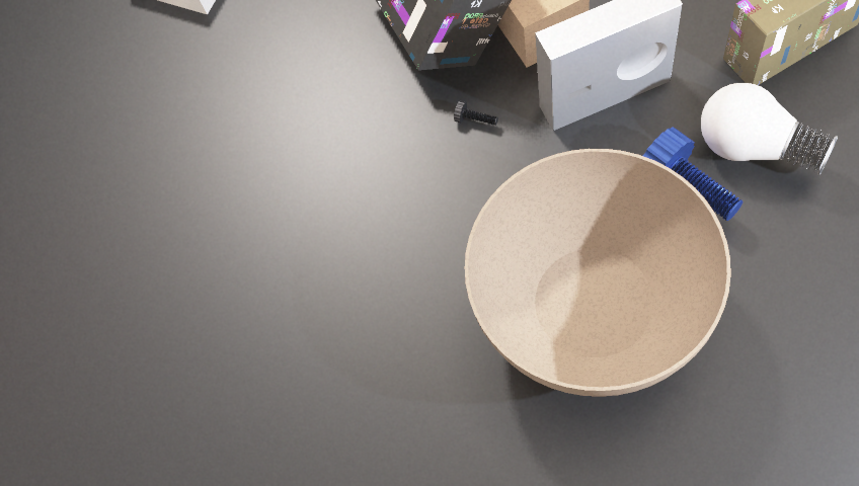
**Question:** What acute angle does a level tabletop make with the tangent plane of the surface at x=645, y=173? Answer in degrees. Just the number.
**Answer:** 80

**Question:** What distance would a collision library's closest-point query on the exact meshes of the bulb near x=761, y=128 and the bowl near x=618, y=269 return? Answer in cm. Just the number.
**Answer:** 5.5

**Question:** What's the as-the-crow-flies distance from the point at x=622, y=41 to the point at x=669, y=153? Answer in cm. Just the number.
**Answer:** 7.3

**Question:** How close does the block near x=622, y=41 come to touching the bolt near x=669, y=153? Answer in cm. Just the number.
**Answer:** 4.5

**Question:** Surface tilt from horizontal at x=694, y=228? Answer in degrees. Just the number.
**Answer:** 68

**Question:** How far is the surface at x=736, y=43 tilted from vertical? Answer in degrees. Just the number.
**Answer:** 0

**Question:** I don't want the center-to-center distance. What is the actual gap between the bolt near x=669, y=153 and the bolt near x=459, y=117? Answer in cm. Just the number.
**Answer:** 9.9

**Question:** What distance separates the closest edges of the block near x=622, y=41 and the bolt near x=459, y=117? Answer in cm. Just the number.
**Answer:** 3.0

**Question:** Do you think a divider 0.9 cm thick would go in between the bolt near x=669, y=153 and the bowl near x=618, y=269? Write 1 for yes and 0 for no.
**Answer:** 1

